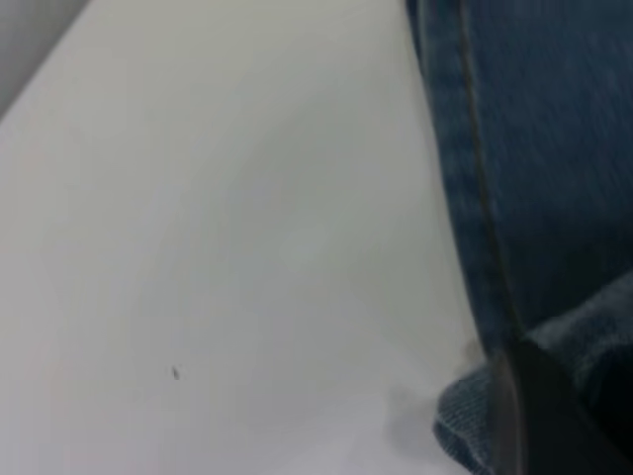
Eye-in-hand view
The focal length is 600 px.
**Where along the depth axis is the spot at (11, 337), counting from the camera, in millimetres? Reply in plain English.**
By my estimate, the spot at (11, 337) is 304 mm from the camera.

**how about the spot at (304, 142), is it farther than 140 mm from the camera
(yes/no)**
Yes.

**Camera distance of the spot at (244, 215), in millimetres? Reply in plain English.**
From the viewpoint of this photo, the spot at (244, 215) is 259 mm away.

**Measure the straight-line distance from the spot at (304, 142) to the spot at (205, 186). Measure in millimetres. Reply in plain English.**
The distance separating the spot at (304, 142) and the spot at (205, 186) is roughly 51 mm.

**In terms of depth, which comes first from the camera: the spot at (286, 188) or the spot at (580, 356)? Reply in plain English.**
Comparing how far the spot at (286, 188) and the spot at (580, 356) are from the camera, the nearer is the spot at (580, 356).

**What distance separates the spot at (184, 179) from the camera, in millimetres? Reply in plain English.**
Measured from the camera, the spot at (184, 179) is 275 mm away.

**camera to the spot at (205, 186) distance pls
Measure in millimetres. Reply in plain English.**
The camera's distance to the spot at (205, 186) comes out to 270 mm.

